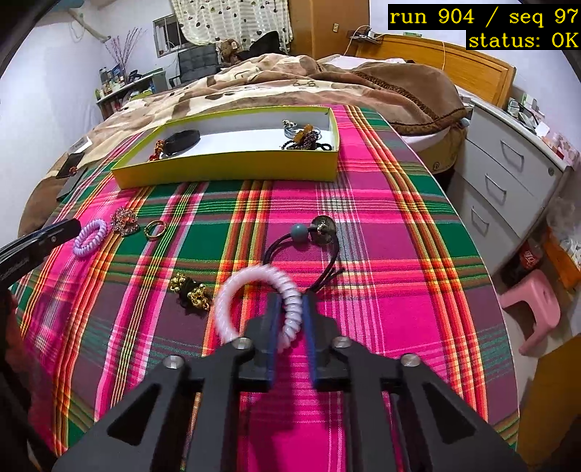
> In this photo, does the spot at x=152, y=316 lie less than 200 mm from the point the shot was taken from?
yes
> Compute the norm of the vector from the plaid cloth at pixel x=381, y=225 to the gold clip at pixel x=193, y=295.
146 mm
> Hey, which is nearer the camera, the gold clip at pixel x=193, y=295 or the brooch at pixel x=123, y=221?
the gold clip
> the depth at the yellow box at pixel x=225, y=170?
208 mm
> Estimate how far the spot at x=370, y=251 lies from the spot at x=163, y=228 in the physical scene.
176 mm
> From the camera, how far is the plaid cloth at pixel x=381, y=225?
168 mm
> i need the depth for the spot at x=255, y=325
93 mm
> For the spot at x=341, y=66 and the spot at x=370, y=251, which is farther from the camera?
the spot at x=341, y=66
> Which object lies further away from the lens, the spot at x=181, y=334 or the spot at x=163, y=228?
the spot at x=163, y=228
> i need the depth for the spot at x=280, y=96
639 mm
